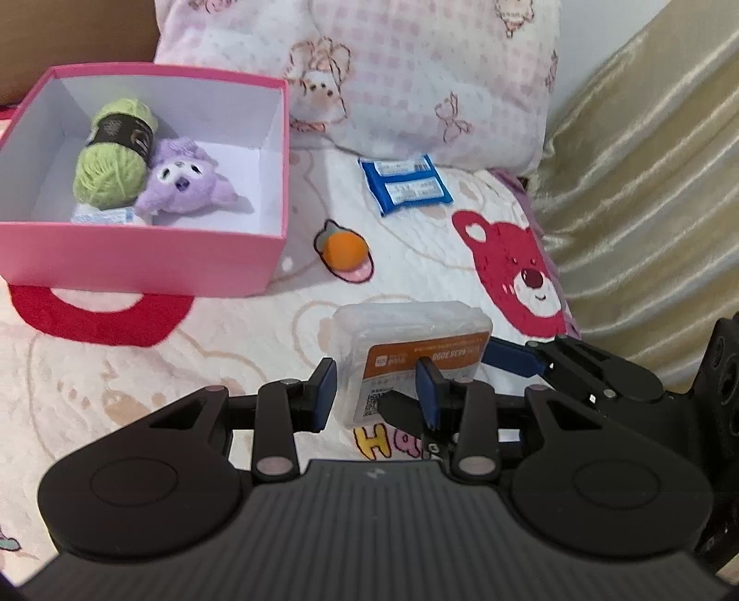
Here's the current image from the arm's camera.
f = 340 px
the surface at (615, 238)–the surface at (665, 221) distance ... 143 mm
closer to camera (the surface at (552, 140) vs the surface at (626, 66)) ... the surface at (626, 66)
the surface at (625, 372) observed depth ... 159 mm
further back: the surface at (665, 221) or the surface at (615, 238) ... the surface at (615, 238)
camera-to-surface at (177, 312) distance ... 276 mm
camera depth of the surface at (609, 124) ... 672 mm
distance between the surface at (626, 66) and the surface at (552, 140) ... 337 mm
